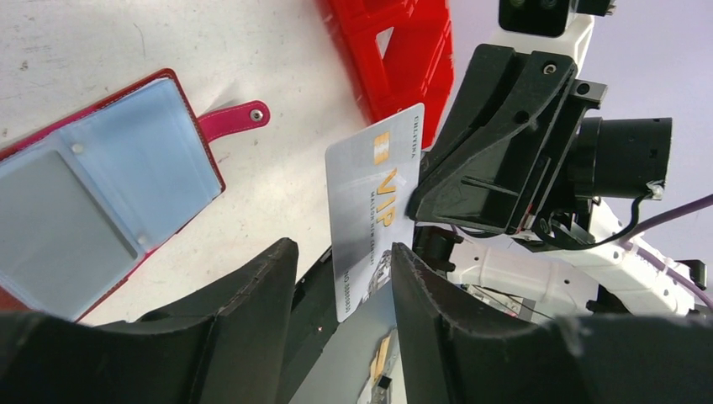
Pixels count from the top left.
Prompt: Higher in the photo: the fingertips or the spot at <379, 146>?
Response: The spot at <379, 146>.

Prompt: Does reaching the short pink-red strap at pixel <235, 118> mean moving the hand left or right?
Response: Left.

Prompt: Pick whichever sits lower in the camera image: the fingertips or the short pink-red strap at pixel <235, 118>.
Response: The fingertips.

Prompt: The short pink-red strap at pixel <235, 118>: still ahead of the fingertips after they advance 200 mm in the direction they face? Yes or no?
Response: No.

